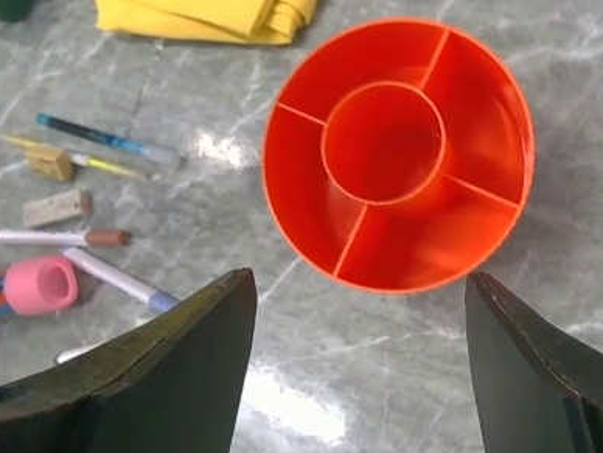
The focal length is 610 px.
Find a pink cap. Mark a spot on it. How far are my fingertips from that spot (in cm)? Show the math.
Where the fingertips would meet: pixel (356, 284), depth: about 14.9 cm
Pink cap: pixel (41, 285), depth: about 44.0 cm
Ahead = object depth - fingertip depth = 44.0 - 14.9 = 29.1 cm
Right of the fingertips: about -23.9 cm
Down from the fingertips: about 3.7 cm
Total distance = sqrt(ahead^2 + right^2 + down^2) = sqrt(29.1^2 + (-23.9)^2 + 3.7^2) = 37.8 cm
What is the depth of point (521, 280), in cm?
39.0
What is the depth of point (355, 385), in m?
0.41
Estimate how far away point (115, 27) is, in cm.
48.1
